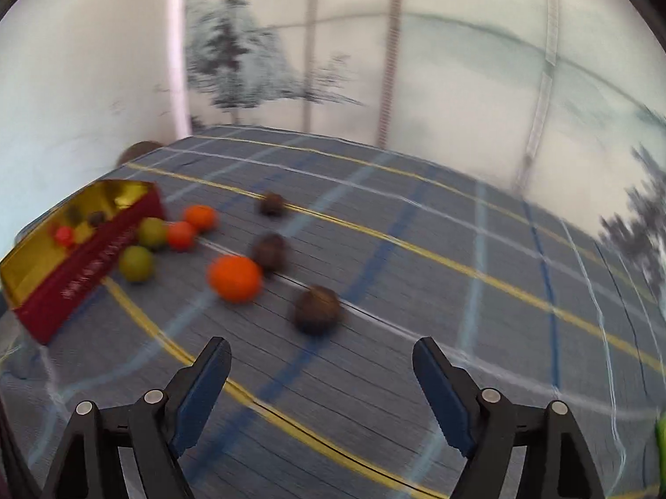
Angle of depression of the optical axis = 38 deg
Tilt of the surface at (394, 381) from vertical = 90 deg
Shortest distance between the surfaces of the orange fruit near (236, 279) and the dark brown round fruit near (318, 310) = 34 millimetres
